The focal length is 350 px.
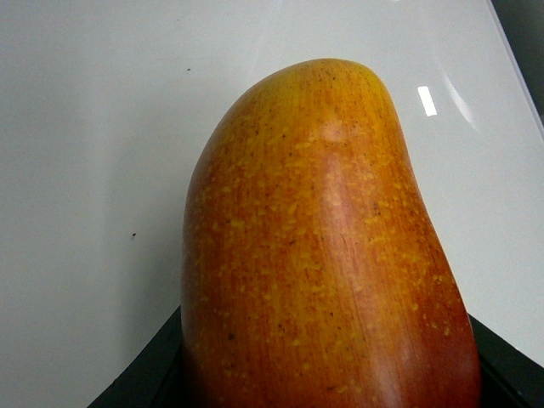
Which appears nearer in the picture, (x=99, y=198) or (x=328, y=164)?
(x=328, y=164)

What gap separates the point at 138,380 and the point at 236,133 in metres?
0.050

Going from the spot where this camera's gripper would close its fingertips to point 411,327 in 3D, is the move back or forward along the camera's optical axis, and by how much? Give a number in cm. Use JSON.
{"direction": "back", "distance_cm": 3.7}

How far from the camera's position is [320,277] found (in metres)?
0.056

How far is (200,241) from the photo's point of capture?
6.4 centimetres

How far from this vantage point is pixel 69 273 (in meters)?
0.107

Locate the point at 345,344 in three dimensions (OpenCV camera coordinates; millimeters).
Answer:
(10, 21, 54)

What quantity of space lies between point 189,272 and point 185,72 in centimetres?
9.9

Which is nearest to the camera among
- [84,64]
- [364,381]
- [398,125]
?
[364,381]

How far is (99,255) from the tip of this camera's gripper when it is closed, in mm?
69

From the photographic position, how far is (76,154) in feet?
0.385

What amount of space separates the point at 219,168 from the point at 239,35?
10.7 centimetres

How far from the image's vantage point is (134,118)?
12.7cm

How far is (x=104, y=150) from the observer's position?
0.122 meters

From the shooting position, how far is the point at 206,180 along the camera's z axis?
0.068 m

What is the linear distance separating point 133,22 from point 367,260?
0.445 ft

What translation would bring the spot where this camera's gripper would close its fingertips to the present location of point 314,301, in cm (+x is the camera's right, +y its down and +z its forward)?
(-0.3, -0.8, -4.5)

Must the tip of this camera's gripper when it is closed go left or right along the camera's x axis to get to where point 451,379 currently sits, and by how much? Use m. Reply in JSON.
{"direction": "right", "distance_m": 0.022}

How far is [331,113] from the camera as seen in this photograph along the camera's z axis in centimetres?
6.6

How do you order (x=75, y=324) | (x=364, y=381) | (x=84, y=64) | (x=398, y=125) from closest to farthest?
(x=364, y=381), (x=398, y=125), (x=75, y=324), (x=84, y=64)

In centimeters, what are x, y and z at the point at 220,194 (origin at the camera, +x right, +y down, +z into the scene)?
(-1.1, -0.3, 6.4)

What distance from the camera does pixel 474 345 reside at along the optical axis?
0.217ft

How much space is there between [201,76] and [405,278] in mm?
113

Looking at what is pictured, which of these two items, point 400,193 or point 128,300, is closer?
point 400,193

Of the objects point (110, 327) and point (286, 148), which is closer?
point (286, 148)

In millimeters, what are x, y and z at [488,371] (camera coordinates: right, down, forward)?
(41, 31, 66)

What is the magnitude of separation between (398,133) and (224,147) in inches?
1.45
